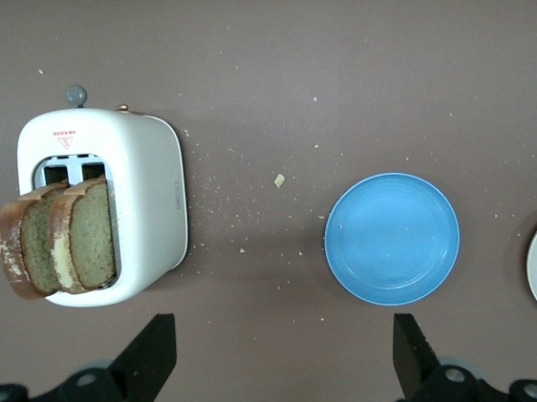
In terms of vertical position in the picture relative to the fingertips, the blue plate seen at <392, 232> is further up.
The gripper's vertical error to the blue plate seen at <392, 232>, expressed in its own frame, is 4.9 centimetres down.
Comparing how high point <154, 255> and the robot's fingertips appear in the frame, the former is higher.
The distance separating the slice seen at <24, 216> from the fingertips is 30.6 centimetres.
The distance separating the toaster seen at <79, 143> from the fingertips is 34.4 centimetres.
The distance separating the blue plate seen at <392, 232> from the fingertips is 41.7 centimetres.
